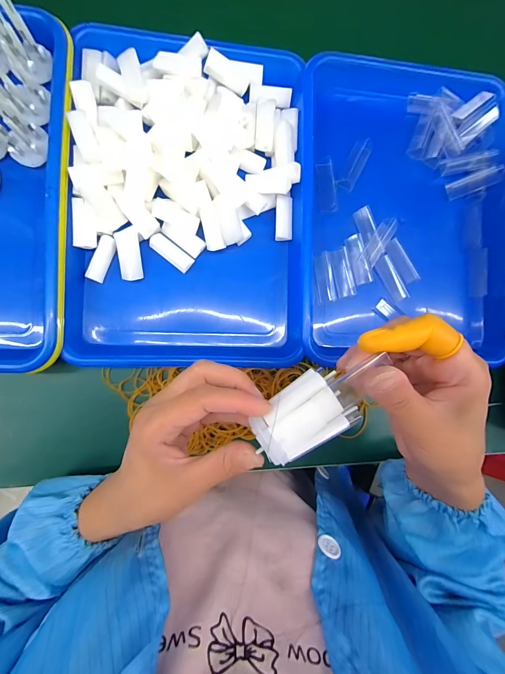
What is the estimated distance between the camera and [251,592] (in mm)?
223

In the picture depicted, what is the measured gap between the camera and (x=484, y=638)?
0.242m

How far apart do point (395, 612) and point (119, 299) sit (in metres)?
0.383

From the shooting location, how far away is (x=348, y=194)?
355 millimetres

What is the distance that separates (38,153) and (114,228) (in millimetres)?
91

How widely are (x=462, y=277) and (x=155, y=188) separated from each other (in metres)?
0.368

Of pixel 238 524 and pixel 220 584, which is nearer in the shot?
pixel 220 584

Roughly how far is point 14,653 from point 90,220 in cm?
33.4

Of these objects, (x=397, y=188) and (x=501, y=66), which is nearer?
(x=397, y=188)

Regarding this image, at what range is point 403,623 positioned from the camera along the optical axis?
10.19 inches

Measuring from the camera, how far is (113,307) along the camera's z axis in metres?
0.319

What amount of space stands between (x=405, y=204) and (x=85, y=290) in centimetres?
39.6

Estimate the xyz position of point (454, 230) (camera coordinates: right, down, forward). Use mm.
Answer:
(248, -131, 384)

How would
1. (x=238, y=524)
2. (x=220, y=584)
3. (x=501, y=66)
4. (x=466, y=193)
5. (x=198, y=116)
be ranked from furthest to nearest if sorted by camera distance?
1. (x=501, y=66)
2. (x=466, y=193)
3. (x=198, y=116)
4. (x=238, y=524)
5. (x=220, y=584)

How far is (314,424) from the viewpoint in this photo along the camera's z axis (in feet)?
0.627

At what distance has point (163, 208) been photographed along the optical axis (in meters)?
0.306

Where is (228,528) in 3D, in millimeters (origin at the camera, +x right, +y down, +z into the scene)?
(-21, 163, 266)

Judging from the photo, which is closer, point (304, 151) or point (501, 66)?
point (304, 151)

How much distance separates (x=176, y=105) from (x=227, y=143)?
0.195ft

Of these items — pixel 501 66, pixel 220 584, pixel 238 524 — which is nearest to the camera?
pixel 220 584

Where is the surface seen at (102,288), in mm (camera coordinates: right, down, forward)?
(-153, -50, 317)

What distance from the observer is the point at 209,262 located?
1.092 feet

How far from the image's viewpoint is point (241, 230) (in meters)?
0.319
